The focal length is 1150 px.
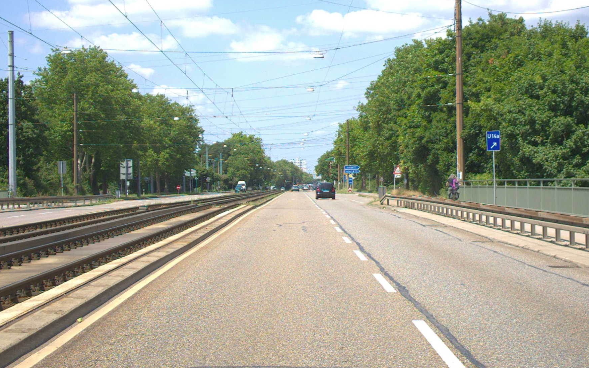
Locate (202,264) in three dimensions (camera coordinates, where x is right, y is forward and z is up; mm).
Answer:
(-1535, 19254, -1343)

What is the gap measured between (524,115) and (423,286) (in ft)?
129

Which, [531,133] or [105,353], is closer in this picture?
[105,353]

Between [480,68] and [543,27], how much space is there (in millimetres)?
9608

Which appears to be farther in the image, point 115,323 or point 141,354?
point 115,323

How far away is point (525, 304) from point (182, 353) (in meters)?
5.14

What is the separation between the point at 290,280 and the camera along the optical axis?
16.4 meters

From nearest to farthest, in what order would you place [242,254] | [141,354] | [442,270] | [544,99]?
[141,354]
[442,270]
[242,254]
[544,99]

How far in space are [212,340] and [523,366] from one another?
9.74ft

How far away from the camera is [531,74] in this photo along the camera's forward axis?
58.6 metres

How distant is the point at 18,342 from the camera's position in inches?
372

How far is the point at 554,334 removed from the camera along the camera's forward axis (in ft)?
36.0

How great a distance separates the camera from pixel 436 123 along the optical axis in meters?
76.7

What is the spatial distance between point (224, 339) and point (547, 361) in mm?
2973

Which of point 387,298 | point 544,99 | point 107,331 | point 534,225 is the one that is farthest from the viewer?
point 544,99

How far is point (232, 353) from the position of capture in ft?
32.0

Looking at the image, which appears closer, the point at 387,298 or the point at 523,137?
the point at 387,298

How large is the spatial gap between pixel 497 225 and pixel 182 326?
925 inches

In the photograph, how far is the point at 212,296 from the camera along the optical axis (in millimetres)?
14231

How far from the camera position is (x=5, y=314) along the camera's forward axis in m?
12.0

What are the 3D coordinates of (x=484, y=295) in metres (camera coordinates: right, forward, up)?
(2.42, 14.58, -1.41)

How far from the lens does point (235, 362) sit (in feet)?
30.2

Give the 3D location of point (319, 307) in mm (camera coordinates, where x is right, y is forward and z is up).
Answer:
(284, 13067, -1395)
